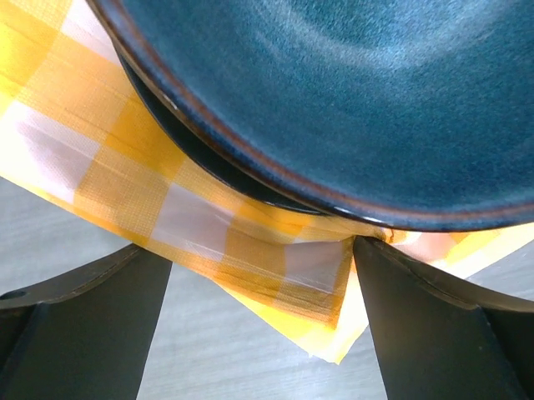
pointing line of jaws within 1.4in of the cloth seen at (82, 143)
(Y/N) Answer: N
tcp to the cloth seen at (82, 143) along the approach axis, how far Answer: 1.5cm
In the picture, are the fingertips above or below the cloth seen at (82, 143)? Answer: below
